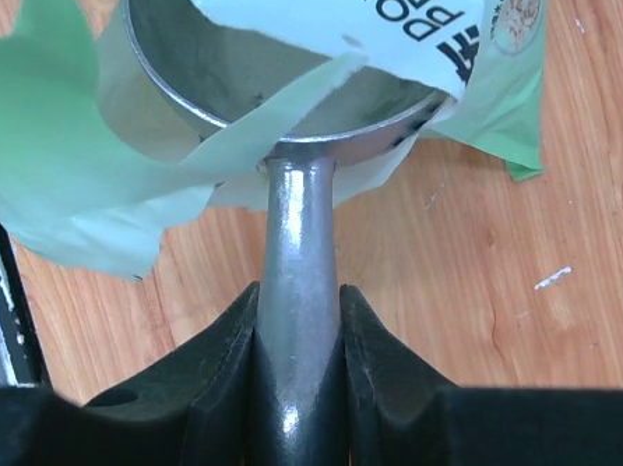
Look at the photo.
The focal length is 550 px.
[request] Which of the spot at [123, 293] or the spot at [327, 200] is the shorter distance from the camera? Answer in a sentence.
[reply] The spot at [327, 200] is closest.
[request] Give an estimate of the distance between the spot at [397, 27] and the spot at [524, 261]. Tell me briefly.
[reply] About 24.9 centimeters, straight-line.
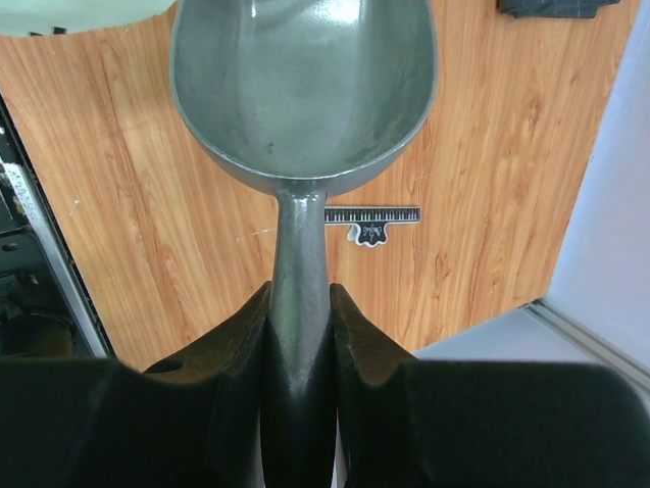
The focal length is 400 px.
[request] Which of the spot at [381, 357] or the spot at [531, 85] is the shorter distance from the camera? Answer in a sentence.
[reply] The spot at [381, 357] is closest.
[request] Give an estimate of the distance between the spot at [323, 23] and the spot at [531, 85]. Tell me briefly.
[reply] About 43.9 centimeters, straight-line.
